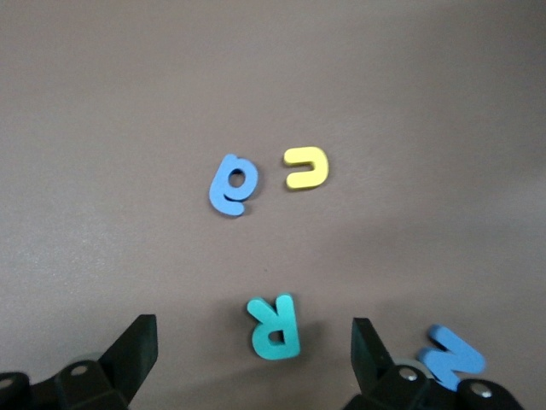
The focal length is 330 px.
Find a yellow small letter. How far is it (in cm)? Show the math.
Position in the image: (321, 166)
Opposite edges: (305, 146), (308, 187)
Size in pixels = √((308 - 305)² + (187 - 146)²) = 41 px
Actual size ≈ 2.4 cm
Distance from the camera = focal length · actual size / size in pixels = 330 · 2.4 / 41 = 19.3 cm
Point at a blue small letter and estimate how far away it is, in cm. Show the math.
Position in the image: (231, 184)
Opposite edges: (220, 212), (246, 159)
Size in pixels = √((246 - 220)² + (212 - 159)²) = 59 px
Actual size ≈ 3.4 cm
Distance from the camera = focal length · actual size / size in pixels = 330 · 3.4 / 59 = 19.0 cm
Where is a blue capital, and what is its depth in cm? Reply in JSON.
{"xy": [452, 358], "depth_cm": 18.2}
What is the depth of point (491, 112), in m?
0.205
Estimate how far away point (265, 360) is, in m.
0.187
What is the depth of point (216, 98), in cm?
20.2
